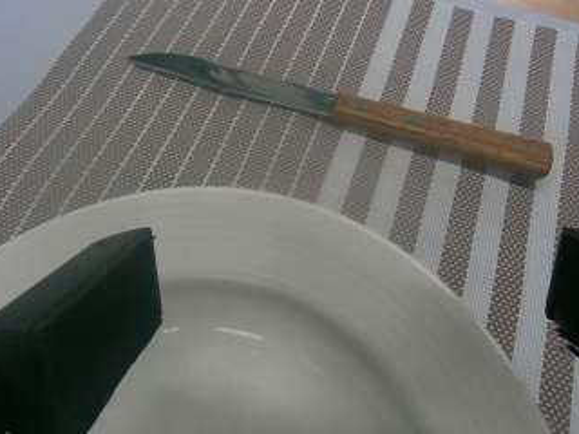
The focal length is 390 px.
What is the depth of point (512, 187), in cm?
17.5
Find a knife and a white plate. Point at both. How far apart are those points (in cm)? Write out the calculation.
Knife: pixel (520, 154), depth ≈ 16.7 cm
White plate: pixel (317, 339), depth ≈ 12.9 cm
Gap across the image ≈ 10.9 cm
Depth gap = 16.7 - 12.9 = 3.8 cm
Straight-line distance = sqrt(gap across the image^2 + depth gap^2) = sqrt(10.9^2 + 3.8^2) = 11.5 cm
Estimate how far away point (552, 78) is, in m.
0.20
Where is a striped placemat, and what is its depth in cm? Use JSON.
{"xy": [118, 131], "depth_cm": 18.3}
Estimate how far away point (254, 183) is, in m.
0.17
